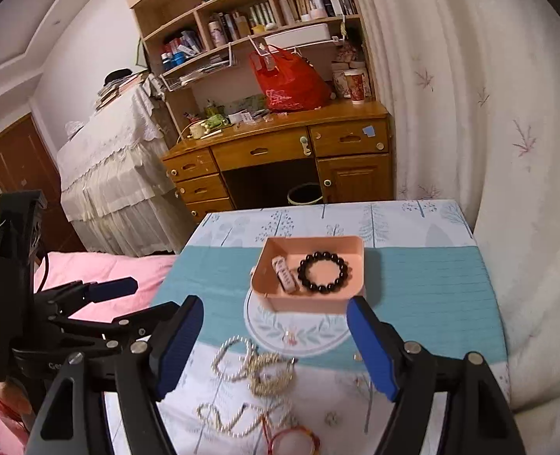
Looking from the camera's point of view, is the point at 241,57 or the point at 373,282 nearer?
the point at 373,282

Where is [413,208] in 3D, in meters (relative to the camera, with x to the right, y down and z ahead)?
(0.294, -0.044, 0.470)

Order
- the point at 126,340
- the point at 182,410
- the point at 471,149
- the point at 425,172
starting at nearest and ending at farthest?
the point at 126,340, the point at 182,410, the point at 471,149, the point at 425,172

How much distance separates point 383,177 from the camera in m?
1.017

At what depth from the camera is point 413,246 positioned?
15.59 inches

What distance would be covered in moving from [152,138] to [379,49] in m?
1.303

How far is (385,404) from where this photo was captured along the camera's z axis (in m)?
0.216

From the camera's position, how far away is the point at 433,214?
438mm

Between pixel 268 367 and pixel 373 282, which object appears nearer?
pixel 268 367

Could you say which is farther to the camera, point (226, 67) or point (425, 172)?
point (226, 67)

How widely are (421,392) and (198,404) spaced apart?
1.140 feet

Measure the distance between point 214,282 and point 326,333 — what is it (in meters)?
0.250

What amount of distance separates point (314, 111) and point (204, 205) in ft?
2.674

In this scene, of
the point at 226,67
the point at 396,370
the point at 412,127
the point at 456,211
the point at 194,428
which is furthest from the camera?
the point at 226,67

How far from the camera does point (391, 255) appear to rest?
1.305 feet

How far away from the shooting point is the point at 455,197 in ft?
1.587

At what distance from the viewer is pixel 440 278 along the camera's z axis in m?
0.327

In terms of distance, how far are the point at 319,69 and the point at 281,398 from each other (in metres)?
1.477

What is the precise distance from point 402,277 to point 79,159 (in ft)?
7.325

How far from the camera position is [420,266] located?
35.9 cm

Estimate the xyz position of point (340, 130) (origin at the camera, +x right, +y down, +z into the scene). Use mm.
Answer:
(256, -407, 926)

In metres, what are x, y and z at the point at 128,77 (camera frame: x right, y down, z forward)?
(-0.987, -0.998, 1.110)

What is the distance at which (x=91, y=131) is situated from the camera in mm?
1289
